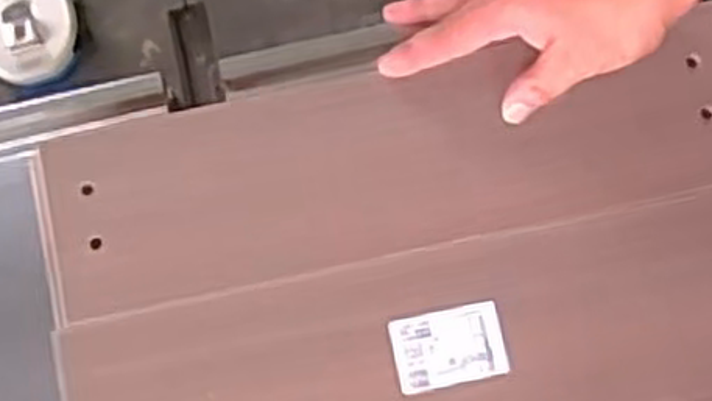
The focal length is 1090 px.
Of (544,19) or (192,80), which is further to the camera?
(192,80)

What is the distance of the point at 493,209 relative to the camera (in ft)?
2.113

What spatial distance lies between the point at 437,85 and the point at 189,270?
0.601ft

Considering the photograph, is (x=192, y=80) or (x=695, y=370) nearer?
(x=695, y=370)

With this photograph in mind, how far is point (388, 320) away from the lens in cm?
63.2

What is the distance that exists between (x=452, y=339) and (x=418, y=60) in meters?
0.165

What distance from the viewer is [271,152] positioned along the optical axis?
656mm

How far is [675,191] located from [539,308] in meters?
0.108

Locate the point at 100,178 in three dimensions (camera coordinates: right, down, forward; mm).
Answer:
(-152, -13, 655)

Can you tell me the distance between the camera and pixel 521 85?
0.639 metres

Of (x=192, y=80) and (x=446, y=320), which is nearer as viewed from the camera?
(x=446, y=320)

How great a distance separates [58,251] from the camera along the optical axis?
64.6 cm

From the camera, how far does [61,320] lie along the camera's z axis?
637mm

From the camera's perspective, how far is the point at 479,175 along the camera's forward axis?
648 millimetres

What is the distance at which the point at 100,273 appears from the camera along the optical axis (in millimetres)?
642

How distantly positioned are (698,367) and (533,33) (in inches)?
8.24

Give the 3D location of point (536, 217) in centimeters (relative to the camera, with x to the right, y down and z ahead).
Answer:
(10.7, 1.0, 64.4)

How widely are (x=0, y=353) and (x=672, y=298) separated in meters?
0.421

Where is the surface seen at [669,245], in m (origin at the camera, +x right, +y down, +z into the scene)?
(0.183, 0.026, 0.637)

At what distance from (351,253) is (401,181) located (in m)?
0.052

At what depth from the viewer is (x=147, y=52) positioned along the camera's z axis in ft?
2.470
